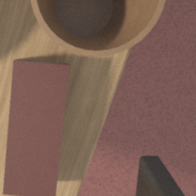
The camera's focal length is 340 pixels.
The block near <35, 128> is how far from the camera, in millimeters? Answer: ~226 millimeters
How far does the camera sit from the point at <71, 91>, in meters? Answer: ~0.259 meters
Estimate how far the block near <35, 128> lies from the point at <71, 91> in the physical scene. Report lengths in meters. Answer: ~0.048 meters
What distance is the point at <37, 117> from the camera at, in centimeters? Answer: ~22.5 centimeters
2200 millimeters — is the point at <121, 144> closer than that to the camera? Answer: Yep
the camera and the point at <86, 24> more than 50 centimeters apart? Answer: Nope
